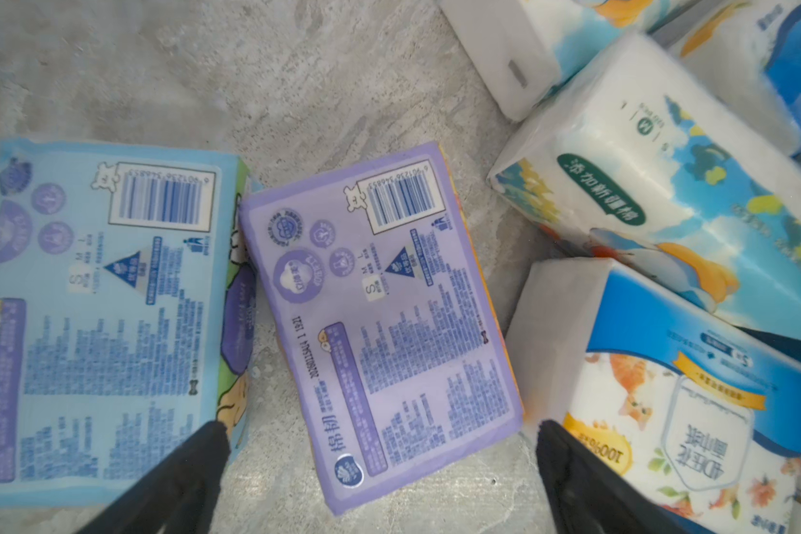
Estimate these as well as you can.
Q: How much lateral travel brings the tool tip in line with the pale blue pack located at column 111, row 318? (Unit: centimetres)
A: Something like 10.5 cm to the left.
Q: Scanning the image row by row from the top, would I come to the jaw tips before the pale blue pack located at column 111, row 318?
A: No.
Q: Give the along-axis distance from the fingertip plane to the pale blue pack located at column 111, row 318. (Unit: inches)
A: 1.5 in from the fingertips.
